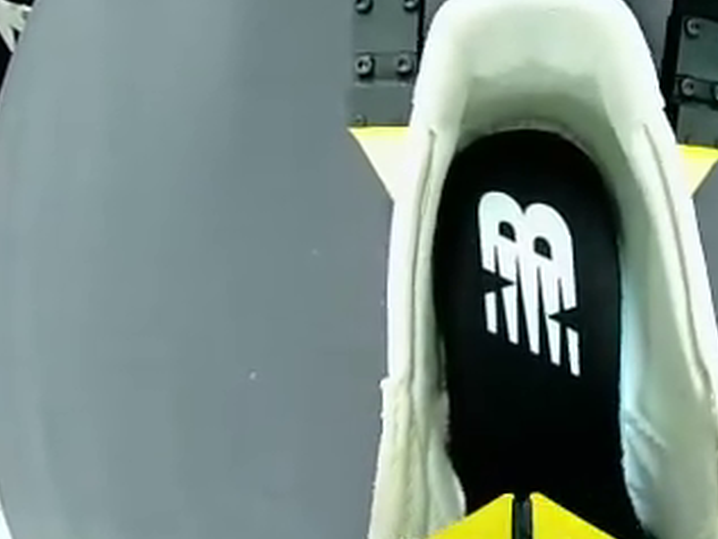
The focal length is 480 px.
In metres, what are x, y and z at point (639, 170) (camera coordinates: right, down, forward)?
(0.059, -0.023, 0.089)

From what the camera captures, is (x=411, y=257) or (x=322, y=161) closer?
(x=411, y=257)

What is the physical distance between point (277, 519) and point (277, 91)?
7.94 inches

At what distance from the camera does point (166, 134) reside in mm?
249

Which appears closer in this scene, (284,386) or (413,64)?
(413,64)

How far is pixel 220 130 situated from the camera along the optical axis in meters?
0.234

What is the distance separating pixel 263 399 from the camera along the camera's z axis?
210 mm

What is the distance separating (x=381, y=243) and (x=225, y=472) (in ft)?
0.442

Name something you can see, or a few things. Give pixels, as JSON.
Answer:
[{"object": "black printed insole", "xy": [528, 293]}]

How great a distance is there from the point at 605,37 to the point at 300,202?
157 mm

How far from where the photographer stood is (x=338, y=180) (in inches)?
8.11

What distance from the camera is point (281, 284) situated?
21.1cm

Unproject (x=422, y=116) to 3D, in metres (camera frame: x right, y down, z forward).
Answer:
(0.012, -0.033, 0.098)

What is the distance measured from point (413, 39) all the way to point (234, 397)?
0.553ft

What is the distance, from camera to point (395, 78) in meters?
0.135

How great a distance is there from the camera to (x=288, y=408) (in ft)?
0.674

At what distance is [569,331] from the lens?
0.122 metres

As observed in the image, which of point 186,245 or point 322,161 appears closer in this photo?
point 322,161
